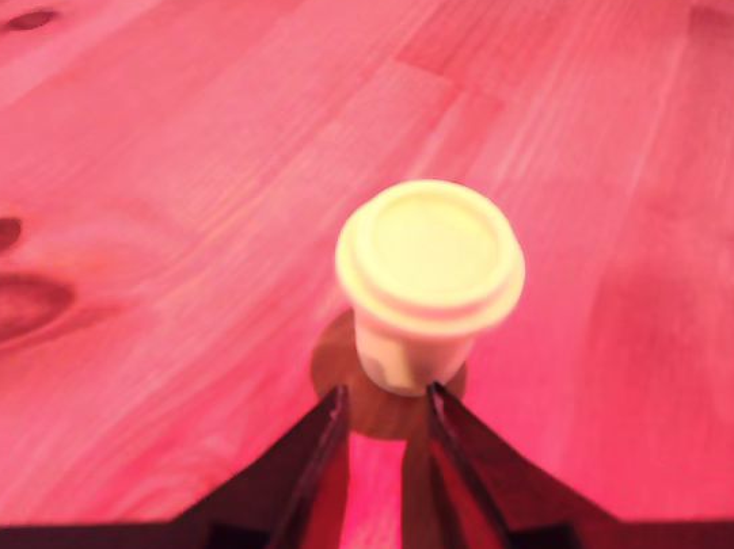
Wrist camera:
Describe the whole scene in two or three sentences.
A pale yellow cup-shaped object with a wide lid-like top stands on a round brown disc on a wooden surface. The whole image has a strong pink-red tint and is a bit blurry. Two dark gripper fingers reach in from the bottom edge.

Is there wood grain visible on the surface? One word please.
Yes

For pixel (98, 67) and pixel (447, 537), how much farther from the camera is the first in cm?
9.8

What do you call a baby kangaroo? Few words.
A joey

How far is pixel (666, 316) from me, looking through this camera in cm?
15.7

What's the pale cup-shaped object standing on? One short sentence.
It's standing on a flat, round brown disc.

